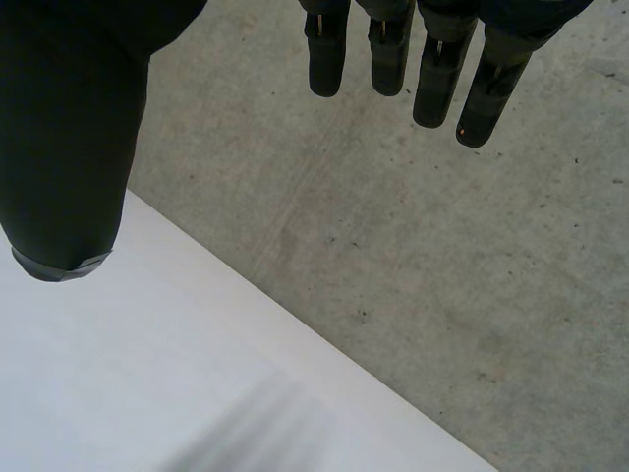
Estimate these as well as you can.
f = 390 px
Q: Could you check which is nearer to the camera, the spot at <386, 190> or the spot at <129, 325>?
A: spot at <129, 325>
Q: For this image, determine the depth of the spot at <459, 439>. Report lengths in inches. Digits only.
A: 23.8
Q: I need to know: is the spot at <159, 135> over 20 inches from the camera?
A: yes
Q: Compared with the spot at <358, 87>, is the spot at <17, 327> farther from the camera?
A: no
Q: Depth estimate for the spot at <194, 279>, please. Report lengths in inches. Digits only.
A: 23.8
